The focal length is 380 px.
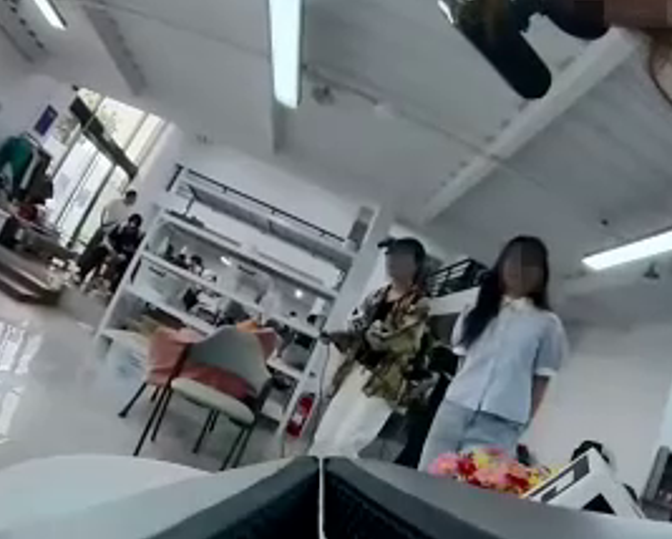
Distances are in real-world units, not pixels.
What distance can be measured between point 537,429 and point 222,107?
19.982 ft

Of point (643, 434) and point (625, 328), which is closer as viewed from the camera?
point (643, 434)

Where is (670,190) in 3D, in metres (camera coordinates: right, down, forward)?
(2.544, -0.607, 2.350)

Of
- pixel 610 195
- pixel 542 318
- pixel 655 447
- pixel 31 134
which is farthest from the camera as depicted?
pixel 31 134

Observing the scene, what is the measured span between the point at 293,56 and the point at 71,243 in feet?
14.737

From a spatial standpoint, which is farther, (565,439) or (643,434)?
(565,439)

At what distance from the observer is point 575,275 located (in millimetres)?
4225

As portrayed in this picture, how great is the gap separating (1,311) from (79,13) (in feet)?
9.903

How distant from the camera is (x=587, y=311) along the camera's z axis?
4986 mm

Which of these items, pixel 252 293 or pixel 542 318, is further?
pixel 252 293

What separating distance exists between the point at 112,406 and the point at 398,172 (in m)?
3.364

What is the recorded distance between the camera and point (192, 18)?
2819mm

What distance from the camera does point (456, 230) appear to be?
14.910 feet

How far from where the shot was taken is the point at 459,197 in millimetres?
3691

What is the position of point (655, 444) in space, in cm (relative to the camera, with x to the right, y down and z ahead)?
(360.5, 194.3, 334.5)

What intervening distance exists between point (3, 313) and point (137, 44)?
298.0cm

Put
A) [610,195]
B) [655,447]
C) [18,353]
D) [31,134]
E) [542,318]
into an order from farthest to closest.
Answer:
[31,134] > [655,447] > [610,195] > [18,353] > [542,318]

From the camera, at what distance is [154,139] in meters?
5.028

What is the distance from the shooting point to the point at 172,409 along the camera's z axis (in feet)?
8.459

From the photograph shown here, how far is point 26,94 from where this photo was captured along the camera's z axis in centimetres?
413.3

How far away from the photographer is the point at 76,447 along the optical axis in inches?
58.00

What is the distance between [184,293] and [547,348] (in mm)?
3286

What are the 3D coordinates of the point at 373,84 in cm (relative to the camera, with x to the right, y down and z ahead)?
(30.9, -148.3, 287.3)
